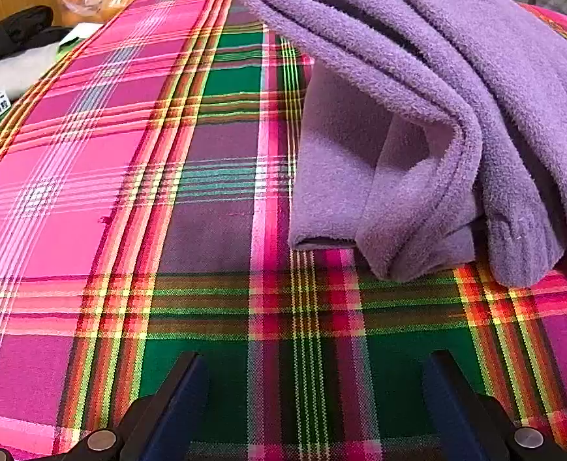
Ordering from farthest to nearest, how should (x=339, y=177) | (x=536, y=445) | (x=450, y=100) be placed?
(x=339, y=177) > (x=450, y=100) > (x=536, y=445)

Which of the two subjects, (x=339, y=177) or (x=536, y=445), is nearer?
(x=536, y=445)

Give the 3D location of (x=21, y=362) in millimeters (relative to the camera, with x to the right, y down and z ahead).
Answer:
(-104, 49, 127)

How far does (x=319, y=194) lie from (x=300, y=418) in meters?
0.07

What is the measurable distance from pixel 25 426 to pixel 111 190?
117mm

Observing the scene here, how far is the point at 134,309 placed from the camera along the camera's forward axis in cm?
14.1

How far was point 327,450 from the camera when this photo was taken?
0.341ft

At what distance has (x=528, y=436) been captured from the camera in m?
0.07

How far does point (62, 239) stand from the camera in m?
0.17

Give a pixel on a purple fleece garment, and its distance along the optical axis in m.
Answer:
(427, 85), 0.085 m

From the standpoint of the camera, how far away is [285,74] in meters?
0.26

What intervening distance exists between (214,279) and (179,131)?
0.347 feet

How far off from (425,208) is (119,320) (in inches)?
4.42

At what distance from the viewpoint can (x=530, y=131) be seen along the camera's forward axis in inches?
3.67

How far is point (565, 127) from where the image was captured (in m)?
0.10

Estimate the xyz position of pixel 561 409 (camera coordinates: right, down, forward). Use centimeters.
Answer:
(9.2, 5.9, 10.1)

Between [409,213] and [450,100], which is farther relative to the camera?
[409,213]

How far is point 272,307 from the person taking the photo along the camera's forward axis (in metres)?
0.14
